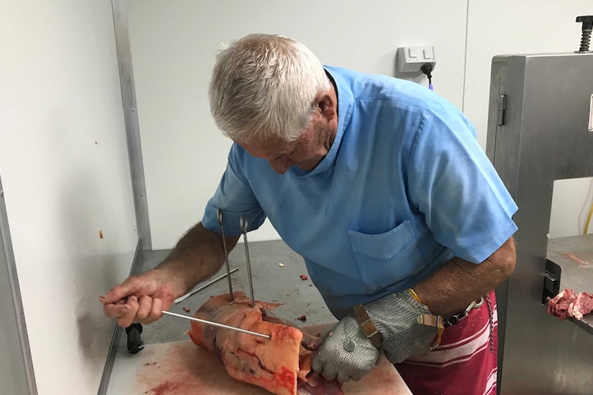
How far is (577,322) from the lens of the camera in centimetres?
138

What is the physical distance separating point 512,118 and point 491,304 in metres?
0.49

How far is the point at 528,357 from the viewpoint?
164 centimetres

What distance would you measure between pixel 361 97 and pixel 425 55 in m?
0.99

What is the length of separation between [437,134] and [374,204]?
19 cm

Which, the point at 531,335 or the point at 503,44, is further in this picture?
the point at 503,44

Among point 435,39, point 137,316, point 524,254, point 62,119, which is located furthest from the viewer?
point 435,39

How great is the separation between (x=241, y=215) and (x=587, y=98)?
37.3 inches

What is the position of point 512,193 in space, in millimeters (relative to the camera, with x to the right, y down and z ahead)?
(578, -11, 1425)

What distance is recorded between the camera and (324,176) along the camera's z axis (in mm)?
1092

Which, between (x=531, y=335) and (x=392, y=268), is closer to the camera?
(x=392, y=268)

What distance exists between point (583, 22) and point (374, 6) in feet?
2.45

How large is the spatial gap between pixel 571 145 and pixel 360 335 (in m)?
0.83

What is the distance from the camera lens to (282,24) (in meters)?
1.85

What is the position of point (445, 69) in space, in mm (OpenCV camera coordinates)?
(565, -486, 2013)

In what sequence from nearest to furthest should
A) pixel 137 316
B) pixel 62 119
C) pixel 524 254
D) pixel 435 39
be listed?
pixel 62 119 → pixel 137 316 → pixel 524 254 → pixel 435 39

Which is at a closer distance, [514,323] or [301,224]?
[301,224]

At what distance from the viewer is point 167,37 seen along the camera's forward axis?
70.2 inches

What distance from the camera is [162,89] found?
182 centimetres

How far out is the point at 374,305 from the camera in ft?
3.47

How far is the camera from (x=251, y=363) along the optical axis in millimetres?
1017

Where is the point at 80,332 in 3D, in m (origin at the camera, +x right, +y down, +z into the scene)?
(-0.36, 0.22, 0.91)

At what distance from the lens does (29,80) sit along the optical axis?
2.36 ft
